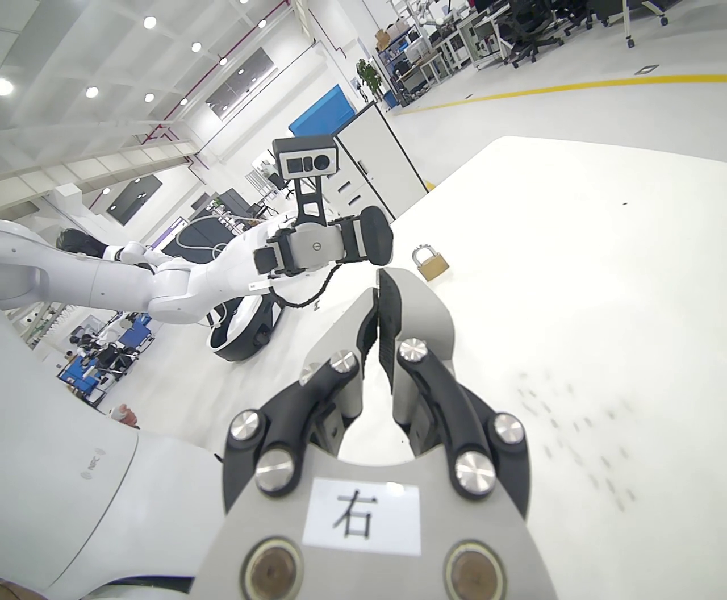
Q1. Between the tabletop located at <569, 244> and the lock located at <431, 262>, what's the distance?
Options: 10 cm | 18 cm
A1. 18 cm

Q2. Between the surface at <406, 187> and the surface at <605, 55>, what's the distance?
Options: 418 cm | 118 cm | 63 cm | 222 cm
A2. 222 cm

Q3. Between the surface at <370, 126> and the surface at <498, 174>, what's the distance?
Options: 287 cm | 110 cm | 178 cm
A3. 178 cm

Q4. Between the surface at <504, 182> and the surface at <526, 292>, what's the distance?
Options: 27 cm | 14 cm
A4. 27 cm

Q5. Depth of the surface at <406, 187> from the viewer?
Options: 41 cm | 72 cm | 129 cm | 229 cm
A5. 229 cm

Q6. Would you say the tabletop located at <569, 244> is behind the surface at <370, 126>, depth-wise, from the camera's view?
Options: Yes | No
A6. No

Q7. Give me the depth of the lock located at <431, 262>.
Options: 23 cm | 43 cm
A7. 43 cm

